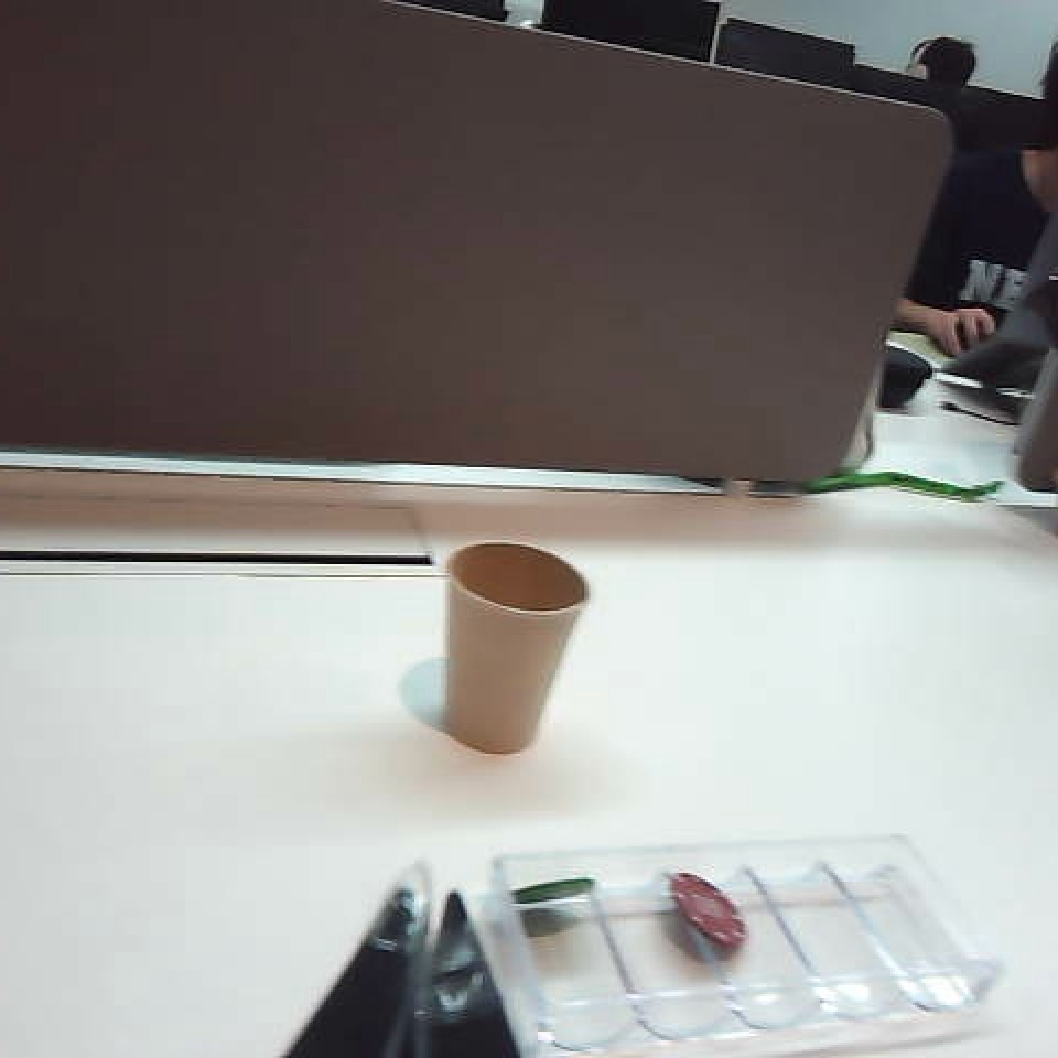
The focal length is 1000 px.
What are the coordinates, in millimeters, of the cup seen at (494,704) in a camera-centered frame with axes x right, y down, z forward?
(-13, 86, 496)
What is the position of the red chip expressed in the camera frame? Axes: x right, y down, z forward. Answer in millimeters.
(80, 162, 434)
